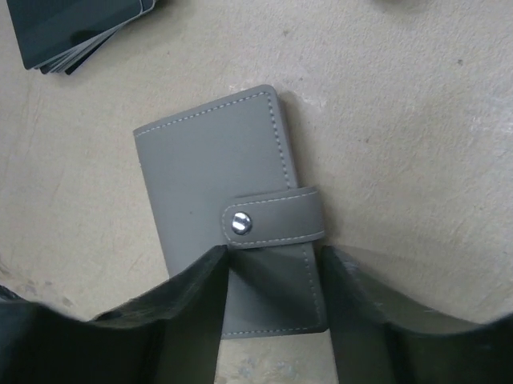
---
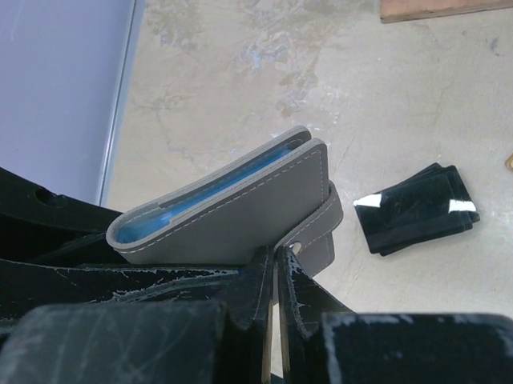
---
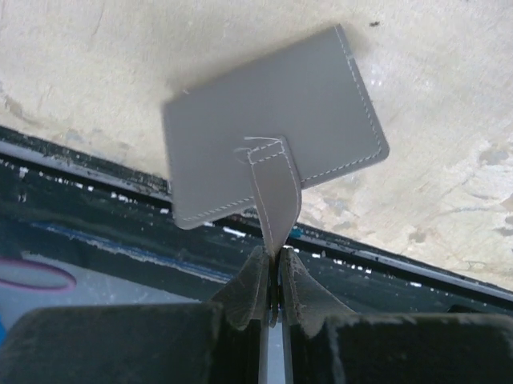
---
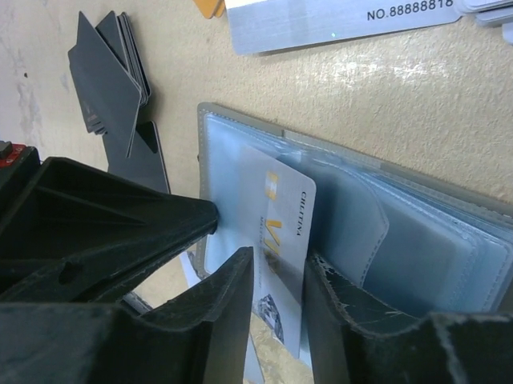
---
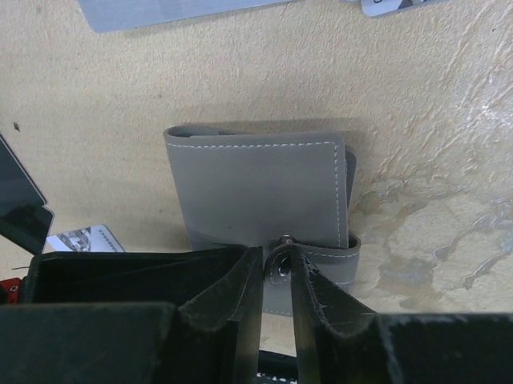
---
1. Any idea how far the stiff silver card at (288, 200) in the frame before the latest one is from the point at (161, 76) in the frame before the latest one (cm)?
12.2
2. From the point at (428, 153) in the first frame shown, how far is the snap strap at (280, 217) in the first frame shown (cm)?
6.2
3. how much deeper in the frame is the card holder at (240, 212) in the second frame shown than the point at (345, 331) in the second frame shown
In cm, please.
8.9
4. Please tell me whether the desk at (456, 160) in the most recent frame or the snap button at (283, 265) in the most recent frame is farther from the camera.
snap button
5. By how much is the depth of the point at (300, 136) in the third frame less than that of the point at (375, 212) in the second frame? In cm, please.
16.4
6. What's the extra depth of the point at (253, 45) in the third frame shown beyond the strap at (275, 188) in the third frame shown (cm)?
3.1
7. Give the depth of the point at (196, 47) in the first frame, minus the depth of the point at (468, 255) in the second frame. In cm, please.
-12.9
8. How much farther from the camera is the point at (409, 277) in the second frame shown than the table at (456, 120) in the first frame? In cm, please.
19.7
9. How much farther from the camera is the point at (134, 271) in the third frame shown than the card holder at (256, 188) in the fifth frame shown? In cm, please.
19.1
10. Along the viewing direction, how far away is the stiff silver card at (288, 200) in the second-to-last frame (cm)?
13.3
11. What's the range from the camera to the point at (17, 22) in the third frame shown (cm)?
20.3
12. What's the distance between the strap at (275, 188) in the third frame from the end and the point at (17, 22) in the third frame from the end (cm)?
17.5
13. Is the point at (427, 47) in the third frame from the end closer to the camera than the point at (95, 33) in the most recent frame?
Nope
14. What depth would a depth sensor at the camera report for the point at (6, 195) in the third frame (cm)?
29.8
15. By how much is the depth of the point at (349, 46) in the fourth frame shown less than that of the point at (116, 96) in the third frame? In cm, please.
10.4
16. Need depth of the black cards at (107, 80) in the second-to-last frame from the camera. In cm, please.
22.9
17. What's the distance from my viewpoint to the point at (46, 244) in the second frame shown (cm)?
11.1
